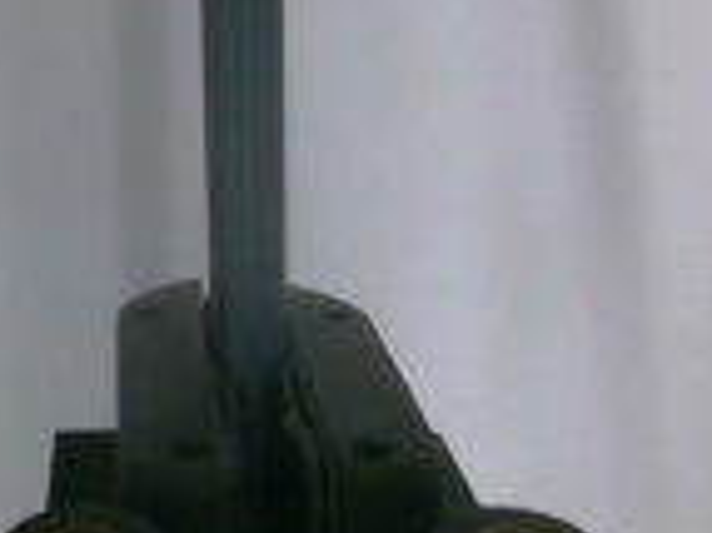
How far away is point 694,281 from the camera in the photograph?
173mm

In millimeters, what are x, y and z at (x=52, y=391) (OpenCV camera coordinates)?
(-49, 20, 169)

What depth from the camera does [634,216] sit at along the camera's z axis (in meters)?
0.173

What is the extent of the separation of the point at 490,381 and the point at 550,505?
0.068ft

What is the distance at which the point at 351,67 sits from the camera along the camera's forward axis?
6.80 inches

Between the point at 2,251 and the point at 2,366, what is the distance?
0.019 meters

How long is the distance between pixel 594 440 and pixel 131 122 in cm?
8.6

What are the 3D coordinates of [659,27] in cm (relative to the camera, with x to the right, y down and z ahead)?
(4.4, -3.5, 17.4)

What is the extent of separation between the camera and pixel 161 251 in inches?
6.71

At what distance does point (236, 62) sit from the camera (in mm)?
86

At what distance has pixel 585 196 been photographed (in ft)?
0.567

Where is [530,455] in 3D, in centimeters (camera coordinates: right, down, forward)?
(2.5, 2.9, 17.1)

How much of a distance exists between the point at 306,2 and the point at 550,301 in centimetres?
5.9

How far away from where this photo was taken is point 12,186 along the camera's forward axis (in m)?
0.170

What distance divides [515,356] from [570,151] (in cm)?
3.2

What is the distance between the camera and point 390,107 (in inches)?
6.79

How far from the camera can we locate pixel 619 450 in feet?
0.563

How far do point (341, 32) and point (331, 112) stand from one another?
0.49 inches
